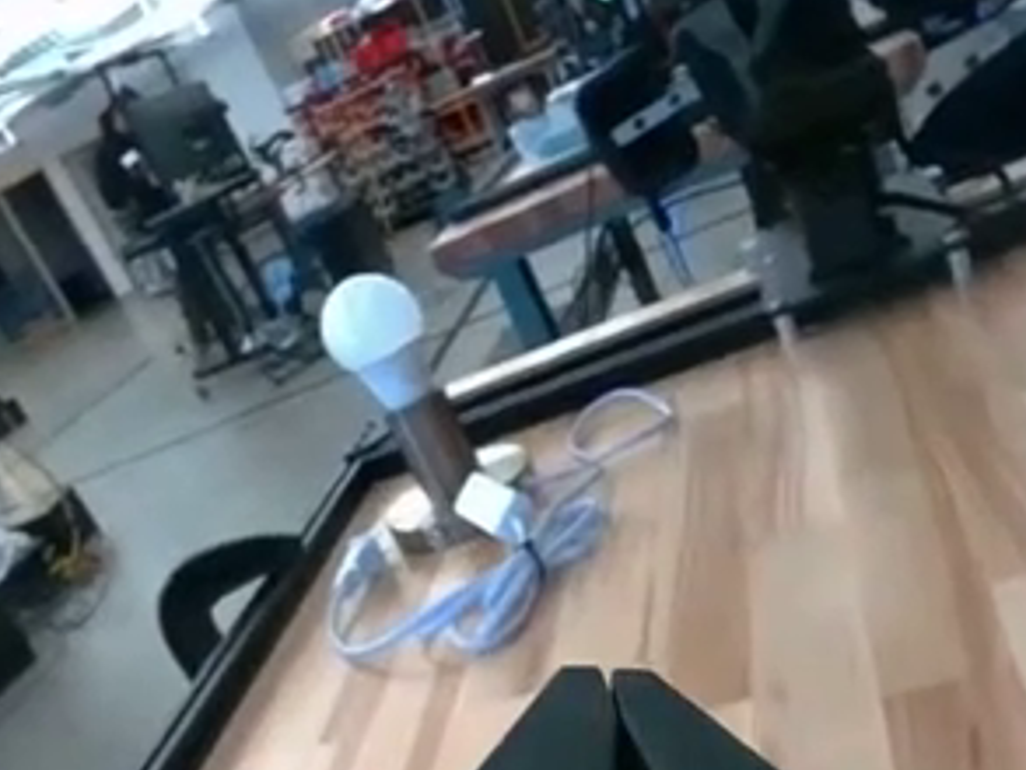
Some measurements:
grip width for the bulb at (369, 323) (m): 0.051
the bulb at (369, 323) longest dimension (m): 0.078
